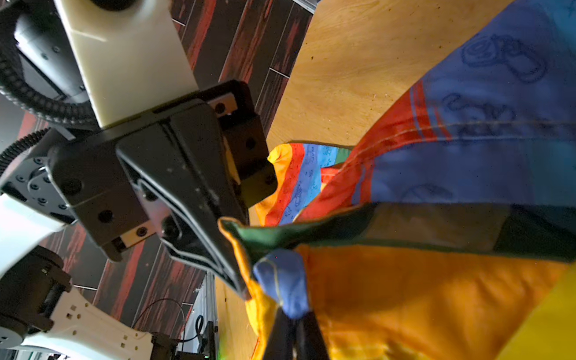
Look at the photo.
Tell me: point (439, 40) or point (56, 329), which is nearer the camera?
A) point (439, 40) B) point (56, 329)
A) point (439, 40)
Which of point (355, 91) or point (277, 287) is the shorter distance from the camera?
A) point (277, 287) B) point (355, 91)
A) point (277, 287)
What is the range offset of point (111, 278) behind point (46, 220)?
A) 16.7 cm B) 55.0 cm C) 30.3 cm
B) 55.0 cm
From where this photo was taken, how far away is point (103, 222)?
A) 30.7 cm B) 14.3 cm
B) 14.3 cm
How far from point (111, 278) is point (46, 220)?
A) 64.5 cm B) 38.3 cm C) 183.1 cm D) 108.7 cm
A) 64.5 cm
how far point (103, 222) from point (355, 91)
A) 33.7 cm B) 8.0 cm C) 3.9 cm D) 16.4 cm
A) 33.7 cm
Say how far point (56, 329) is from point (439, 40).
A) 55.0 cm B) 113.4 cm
A) 55.0 cm
